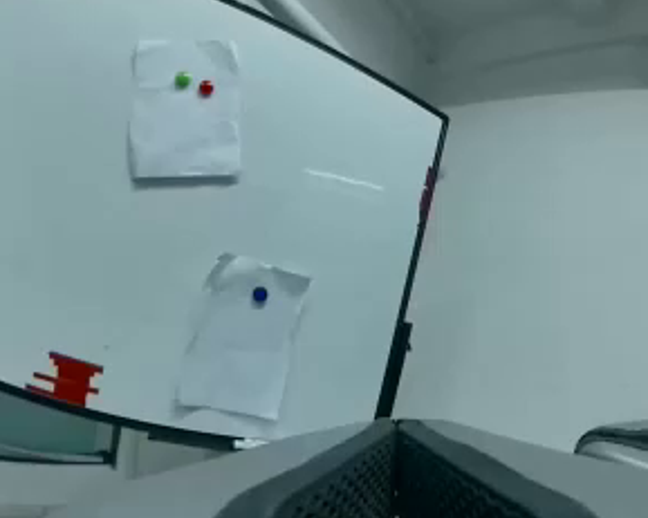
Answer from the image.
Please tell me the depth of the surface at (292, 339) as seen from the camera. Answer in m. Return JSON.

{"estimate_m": 0.676}

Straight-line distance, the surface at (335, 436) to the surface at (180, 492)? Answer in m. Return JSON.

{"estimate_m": 0.047}

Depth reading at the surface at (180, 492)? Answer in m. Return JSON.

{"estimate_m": 0.070}

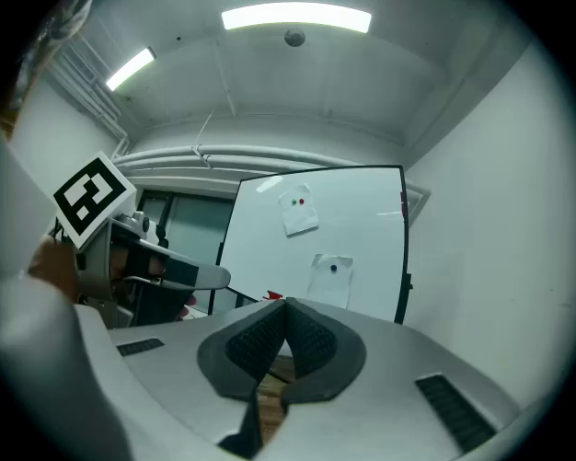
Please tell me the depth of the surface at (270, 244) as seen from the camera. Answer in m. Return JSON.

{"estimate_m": 0.835}

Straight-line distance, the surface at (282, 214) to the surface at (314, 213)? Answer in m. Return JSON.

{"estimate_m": 0.207}

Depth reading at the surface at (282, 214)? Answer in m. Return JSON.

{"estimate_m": 0.857}

